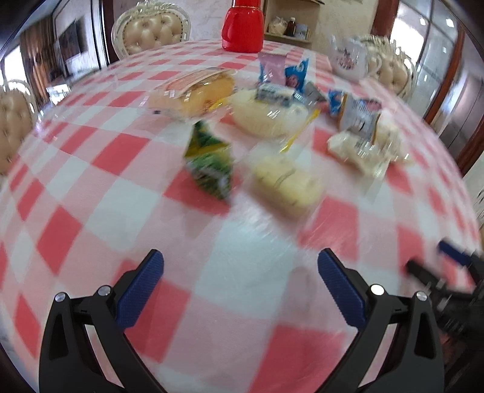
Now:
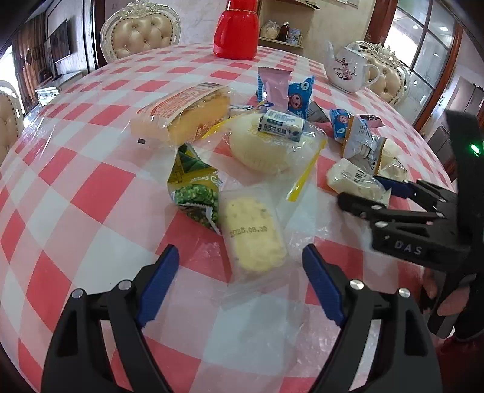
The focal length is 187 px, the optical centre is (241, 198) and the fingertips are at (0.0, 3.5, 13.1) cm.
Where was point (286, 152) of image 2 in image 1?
[279, 116]
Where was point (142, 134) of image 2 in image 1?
[158, 106]
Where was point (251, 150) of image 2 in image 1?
[249, 115]
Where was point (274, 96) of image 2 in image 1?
[272, 76]
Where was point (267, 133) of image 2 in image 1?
[262, 101]
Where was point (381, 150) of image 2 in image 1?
[376, 124]
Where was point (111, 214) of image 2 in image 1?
[128, 168]
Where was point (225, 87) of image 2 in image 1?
[230, 70]
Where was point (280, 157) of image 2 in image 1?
[274, 120]
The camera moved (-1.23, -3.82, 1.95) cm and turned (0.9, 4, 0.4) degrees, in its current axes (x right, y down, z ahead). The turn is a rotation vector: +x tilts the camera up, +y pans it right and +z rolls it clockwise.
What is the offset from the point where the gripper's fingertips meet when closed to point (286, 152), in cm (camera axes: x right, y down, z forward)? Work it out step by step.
Match in image 1: (279, 116)
Lens distortion: too large to triangulate
Depth ≈ 14.1 cm
Right of the camera ≈ 3.6 cm
Down from the camera ≈ -3.7 cm
Offset = (right, down, depth) - fingertips = (3.6, -3.7, 14.1) - (0.0, 3.5, 13.1) = (3.6, -7.2, 1.0) cm
If I closed now, would that point be between the fingertips? no
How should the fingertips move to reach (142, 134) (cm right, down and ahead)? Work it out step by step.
Match in image 1: (158, 106)
Lens distortion: too large to triangulate
Depth ≈ 14.6 cm
Right of the camera ≈ -9.0 cm
Down from the camera ≈ -5.9 cm
Offset = (right, down, depth) - fingertips = (-9.0, -5.9, 14.6) - (0.0, 3.5, 13.1) = (-9.0, -9.4, 1.5) cm
If I closed now, would that point be between the fingertips? no
